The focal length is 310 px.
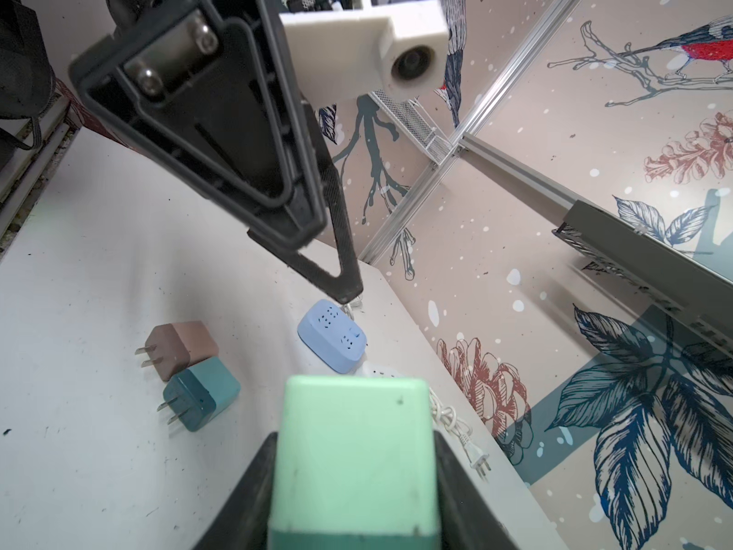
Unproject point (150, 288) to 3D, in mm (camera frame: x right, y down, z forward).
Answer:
(-230, 13, 318)

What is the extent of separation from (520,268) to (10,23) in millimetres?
787

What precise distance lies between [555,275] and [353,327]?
0.44 meters

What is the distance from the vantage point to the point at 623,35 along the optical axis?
67.1cm

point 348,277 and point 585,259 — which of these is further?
point 585,259

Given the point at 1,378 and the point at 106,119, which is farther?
the point at 1,378

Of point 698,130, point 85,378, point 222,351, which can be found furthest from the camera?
point 698,130

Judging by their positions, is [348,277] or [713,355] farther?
[713,355]

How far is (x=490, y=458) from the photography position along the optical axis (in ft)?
1.78

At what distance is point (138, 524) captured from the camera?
0.19 meters

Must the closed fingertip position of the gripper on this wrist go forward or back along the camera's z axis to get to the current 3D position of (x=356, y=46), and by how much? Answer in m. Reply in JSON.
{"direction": "forward", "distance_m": 0.047}

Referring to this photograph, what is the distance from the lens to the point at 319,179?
0.09 metres

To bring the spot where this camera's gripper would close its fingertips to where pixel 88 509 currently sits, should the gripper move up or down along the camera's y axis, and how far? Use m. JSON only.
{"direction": "down", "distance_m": 0.079}

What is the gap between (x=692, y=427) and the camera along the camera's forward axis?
479 mm

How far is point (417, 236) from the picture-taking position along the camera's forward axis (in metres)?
0.90

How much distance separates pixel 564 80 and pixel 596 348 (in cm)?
56.9

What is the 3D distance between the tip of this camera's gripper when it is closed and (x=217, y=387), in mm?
205

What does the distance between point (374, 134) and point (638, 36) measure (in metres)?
0.57

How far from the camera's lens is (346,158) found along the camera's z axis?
0.76 m

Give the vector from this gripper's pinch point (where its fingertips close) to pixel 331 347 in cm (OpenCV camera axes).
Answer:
(-4.3, 4.2, 32.1)

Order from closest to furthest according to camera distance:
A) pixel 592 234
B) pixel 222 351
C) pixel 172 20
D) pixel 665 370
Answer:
pixel 172 20 → pixel 222 351 → pixel 592 234 → pixel 665 370

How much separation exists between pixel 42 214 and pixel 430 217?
30.88 inches

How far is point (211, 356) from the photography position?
11.06 inches

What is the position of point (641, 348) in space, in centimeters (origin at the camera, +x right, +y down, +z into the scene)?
(46.0, 11.4, 53.8)

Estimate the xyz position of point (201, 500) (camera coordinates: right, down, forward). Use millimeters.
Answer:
(-118, 150, 217)

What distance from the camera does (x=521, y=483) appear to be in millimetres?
552

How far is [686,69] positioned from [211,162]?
0.87 metres
